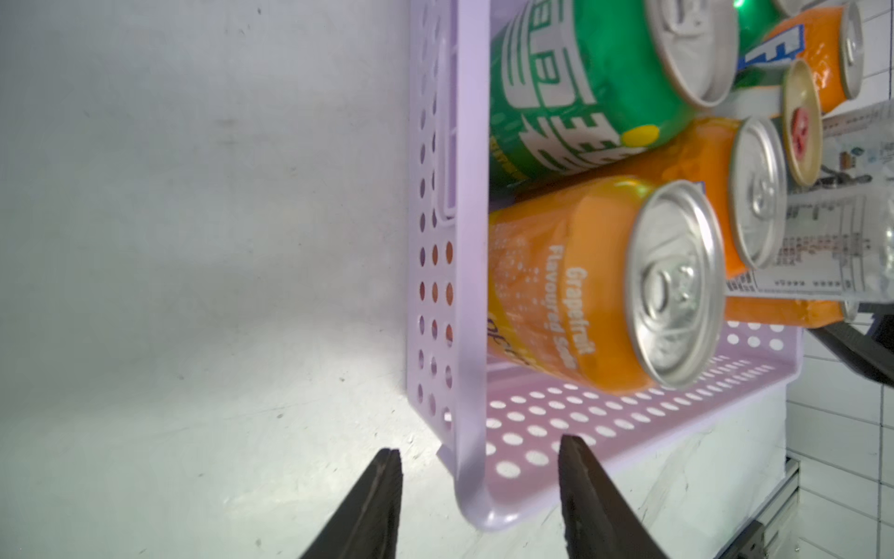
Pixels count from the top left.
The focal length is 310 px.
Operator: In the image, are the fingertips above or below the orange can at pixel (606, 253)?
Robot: below
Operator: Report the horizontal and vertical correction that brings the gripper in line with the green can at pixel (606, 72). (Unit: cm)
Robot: 4.3 centimeters right and 9.7 centimeters up
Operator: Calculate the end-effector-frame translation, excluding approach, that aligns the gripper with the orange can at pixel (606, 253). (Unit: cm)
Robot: 3.9 centimeters right and 5.6 centimeters up
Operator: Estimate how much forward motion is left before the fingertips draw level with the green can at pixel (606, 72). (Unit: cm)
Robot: 4.7 centimeters
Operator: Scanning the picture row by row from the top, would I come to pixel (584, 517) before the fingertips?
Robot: no
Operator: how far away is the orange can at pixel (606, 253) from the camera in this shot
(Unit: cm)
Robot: 8.4 centimeters
